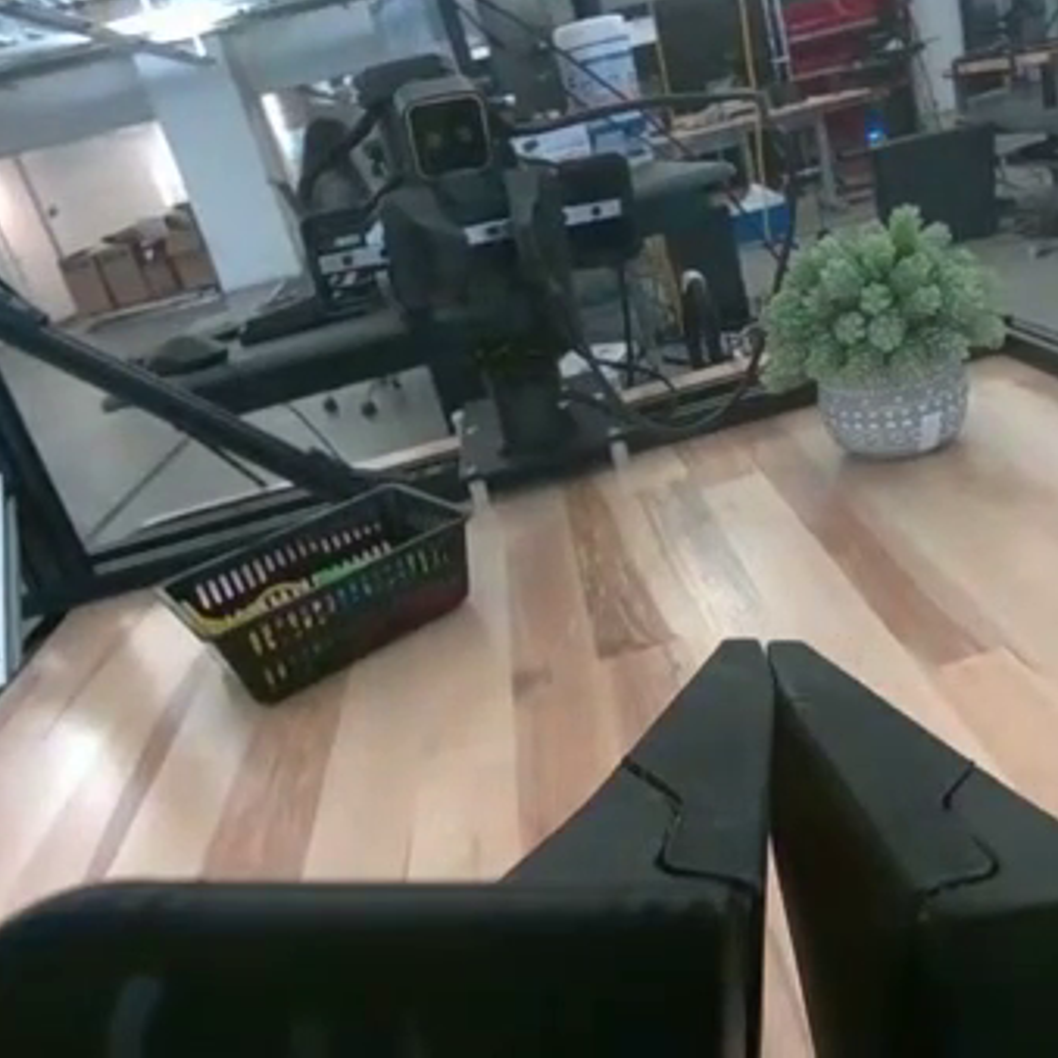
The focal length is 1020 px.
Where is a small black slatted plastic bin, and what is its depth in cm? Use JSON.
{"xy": [357, 575], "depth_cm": 53.8}
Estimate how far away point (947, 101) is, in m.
3.810
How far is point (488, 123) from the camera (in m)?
0.576
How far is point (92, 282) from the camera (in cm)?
378.5
